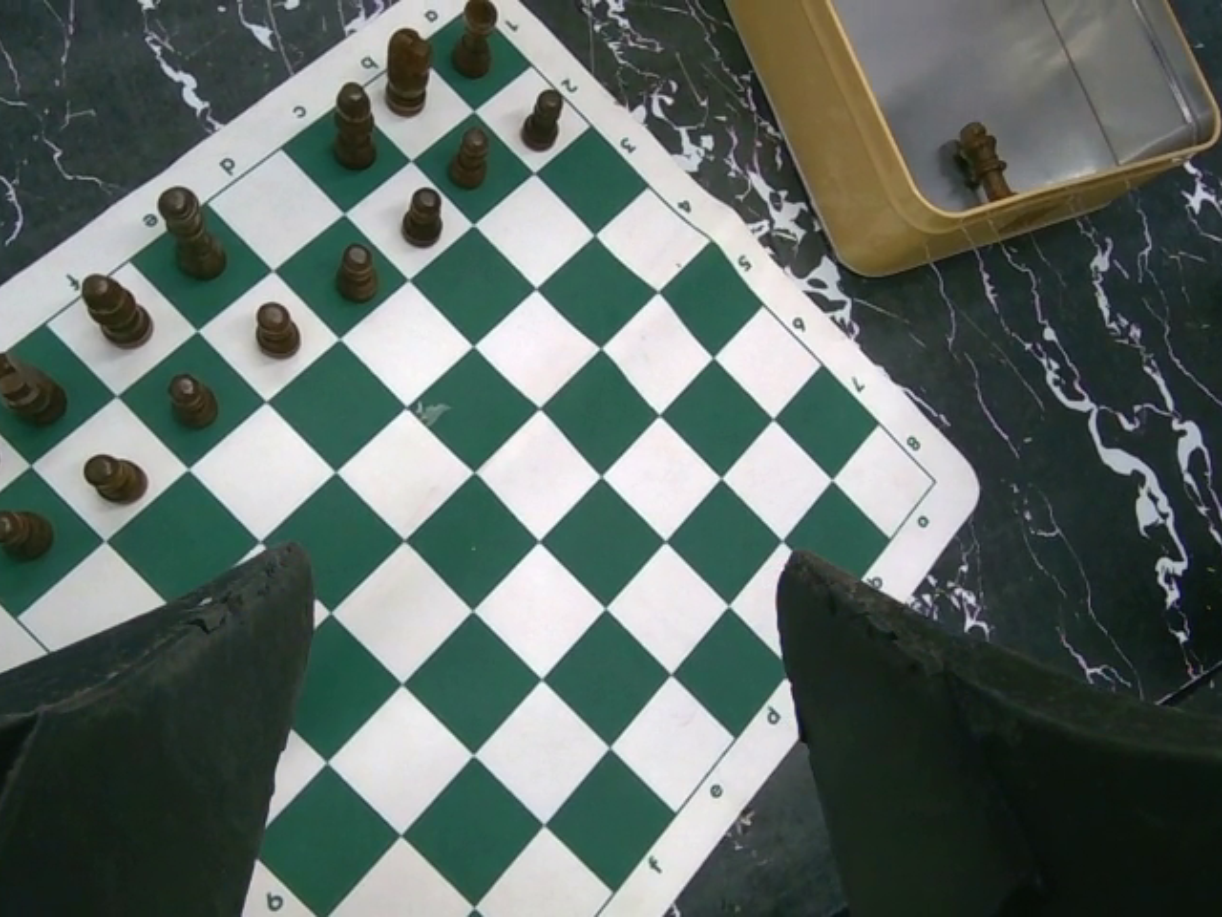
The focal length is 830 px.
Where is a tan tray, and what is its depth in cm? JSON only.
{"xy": [1074, 71], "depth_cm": 43.5}
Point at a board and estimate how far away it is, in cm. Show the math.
Location: (550, 444)
Edges: (112, 209), (733, 819)
Size in the image = √((733 − 112)² + (819 − 209)²) = 870 px
Physical size ≈ 33.3 cm
Depth = focal length × physical size / size in the image = 830 × 33.3 / 870 = 31.8 cm
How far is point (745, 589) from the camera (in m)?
0.338
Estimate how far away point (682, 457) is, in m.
0.343
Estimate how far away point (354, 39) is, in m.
0.344
